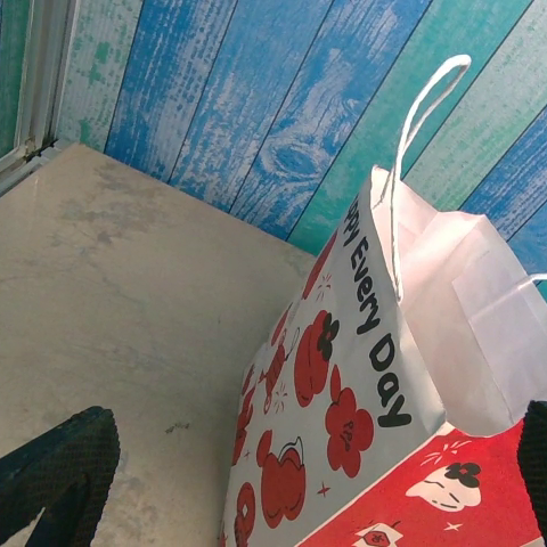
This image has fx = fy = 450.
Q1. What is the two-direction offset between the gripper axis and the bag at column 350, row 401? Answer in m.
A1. 0.016 m to the right, 0.078 m down

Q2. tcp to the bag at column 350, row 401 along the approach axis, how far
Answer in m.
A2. 0.092 m

